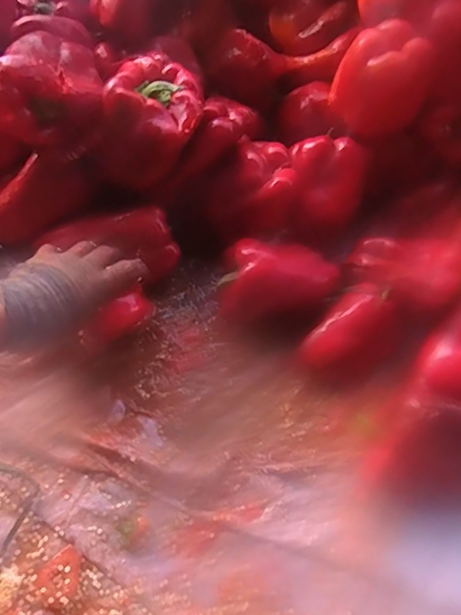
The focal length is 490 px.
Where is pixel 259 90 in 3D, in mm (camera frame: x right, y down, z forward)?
(36, -269, 602)

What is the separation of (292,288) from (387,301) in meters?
0.100

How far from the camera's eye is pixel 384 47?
491 millimetres

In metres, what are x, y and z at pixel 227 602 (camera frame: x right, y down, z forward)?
(-0.003, 0.259, 0.427)

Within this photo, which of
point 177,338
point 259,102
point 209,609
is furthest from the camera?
point 259,102

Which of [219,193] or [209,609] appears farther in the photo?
[219,193]

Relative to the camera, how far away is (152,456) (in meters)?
0.460

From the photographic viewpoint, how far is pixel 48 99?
1.505 ft

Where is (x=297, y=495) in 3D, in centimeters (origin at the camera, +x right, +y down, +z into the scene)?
(6.4, 18.0, 46.6)

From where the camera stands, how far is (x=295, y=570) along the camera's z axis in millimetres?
440

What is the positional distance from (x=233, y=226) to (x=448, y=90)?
0.991 ft

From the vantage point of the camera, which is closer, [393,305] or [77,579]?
[77,579]

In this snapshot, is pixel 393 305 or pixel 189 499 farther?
pixel 393 305

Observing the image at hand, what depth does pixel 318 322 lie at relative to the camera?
501mm

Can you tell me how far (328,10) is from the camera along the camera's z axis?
1.879 feet

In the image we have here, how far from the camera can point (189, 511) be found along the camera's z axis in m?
0.454

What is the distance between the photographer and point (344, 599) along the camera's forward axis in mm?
432

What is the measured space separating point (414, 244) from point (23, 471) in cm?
47.4

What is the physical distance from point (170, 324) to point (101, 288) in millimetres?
120

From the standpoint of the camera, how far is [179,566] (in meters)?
0.438

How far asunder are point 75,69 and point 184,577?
0.497 meters

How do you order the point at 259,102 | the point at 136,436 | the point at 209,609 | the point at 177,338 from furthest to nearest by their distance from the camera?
the point at 259,102
the point at 177,338
the point at 136,436
the point at 209,609

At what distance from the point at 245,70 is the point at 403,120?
7.68 inches
